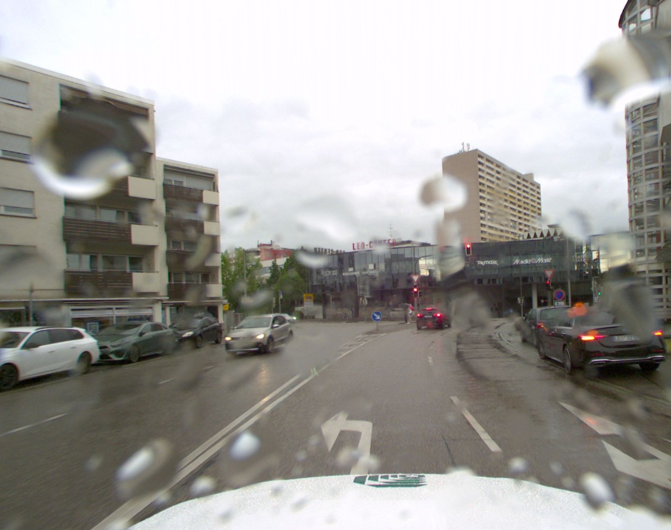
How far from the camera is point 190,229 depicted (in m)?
42.2

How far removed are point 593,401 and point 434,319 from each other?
2090cm

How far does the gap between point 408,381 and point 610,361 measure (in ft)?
13.2

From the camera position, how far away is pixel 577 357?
807 cm

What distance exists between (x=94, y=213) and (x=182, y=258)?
38.2 ft

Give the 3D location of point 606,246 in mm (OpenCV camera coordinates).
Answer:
(42367, -2897, 64458)

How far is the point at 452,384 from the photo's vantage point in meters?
8.40

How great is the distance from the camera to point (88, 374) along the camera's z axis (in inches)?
537

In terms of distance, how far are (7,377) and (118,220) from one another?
1935 centimetres

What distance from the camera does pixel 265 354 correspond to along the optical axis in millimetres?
15940

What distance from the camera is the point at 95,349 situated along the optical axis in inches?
567

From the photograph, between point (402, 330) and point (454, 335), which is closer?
point (454, 335)

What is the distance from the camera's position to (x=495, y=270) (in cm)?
7068

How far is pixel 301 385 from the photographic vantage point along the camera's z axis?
28.9 ft

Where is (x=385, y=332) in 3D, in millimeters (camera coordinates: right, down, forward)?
(2949, 3877, 24726)

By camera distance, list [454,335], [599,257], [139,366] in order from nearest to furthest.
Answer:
[139,366] < [454,335] < [599,257]

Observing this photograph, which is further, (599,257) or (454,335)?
(599,257)

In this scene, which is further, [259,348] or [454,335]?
[454,335]

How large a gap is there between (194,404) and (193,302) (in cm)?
3343

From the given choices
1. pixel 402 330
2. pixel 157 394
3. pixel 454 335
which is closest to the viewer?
pixel 157 394

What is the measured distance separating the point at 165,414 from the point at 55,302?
21.7m

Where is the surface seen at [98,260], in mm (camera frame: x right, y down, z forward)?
(-13713, -146, 27715)

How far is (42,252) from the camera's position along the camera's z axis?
24.7 m
